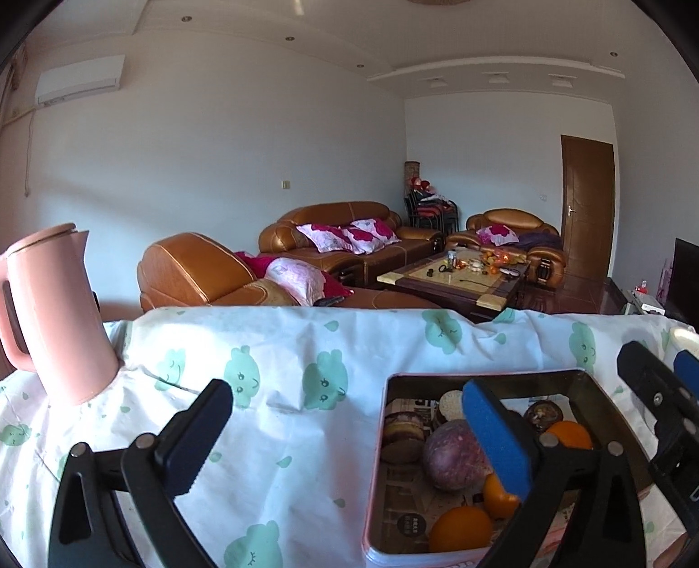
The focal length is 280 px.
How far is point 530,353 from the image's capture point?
0.741 feet

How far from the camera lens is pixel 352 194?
350.7 cm

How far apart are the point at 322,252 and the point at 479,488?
2242mm

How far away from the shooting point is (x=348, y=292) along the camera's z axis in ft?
5.245

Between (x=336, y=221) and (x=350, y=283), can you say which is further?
(x=336, y=221)

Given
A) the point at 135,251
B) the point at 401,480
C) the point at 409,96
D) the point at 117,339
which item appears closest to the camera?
the point at 401,480

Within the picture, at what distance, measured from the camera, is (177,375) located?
0.852ft

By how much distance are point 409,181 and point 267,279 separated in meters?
3.647

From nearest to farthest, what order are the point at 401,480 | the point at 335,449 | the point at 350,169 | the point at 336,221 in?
the point at 401,480 → the point at 335,449 → the point at 336,221 → the point at 350,169

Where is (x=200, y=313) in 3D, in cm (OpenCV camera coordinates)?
(-18.5, 3.5, 30.8)

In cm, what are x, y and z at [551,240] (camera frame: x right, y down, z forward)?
(250.1, -59.1, 274.8)

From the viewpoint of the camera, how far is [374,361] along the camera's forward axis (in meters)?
0.249

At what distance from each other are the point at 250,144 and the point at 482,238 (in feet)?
9.329

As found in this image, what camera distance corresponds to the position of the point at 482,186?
372.2 centimetres

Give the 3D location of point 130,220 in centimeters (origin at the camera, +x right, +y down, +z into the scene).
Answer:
(-166.8, -52.6, 159.9)

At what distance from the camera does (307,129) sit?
2.765m

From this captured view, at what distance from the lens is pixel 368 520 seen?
0.097 meters

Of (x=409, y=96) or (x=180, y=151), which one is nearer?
(x=180, y=151)

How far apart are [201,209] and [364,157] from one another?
2.362 metres

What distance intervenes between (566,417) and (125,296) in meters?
2.459

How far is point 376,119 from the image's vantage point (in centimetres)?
362.1

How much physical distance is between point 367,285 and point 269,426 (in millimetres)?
2166

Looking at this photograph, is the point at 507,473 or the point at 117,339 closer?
the point at 507,473
